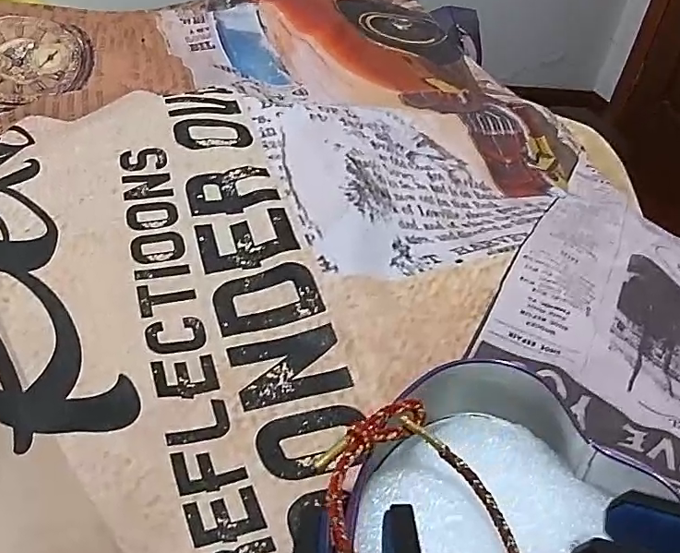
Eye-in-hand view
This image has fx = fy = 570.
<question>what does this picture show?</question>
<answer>A wrist camera view of a printed cloth with bold dark text, with a metal tin, a knotted cord and dark gripper tips at the bottom edge.</answer>
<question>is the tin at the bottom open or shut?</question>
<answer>Open</answer>
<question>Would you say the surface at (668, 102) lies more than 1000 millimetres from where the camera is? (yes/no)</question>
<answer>Yes.</answer>
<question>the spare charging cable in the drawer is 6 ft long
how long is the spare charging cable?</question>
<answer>6 ft</answer>
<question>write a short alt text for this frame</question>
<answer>A tin with white padding and a red and gold cord sits on a fabric printed with large lettering and pictures.</answer>
